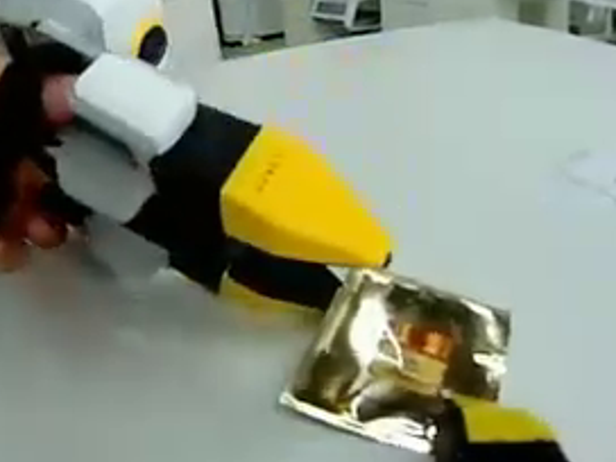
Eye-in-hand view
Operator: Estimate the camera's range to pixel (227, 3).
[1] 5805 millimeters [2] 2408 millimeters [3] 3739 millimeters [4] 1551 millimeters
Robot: 3
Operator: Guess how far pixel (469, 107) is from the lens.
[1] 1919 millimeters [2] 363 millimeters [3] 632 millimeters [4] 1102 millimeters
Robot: 2
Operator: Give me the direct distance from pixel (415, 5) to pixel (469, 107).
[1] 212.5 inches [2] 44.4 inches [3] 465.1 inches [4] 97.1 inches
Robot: 4
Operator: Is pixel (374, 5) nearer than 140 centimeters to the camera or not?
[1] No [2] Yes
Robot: 1
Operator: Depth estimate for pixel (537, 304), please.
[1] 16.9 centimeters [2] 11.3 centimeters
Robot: 1
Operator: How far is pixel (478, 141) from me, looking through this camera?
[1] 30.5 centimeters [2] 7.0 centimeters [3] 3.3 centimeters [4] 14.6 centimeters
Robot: 1
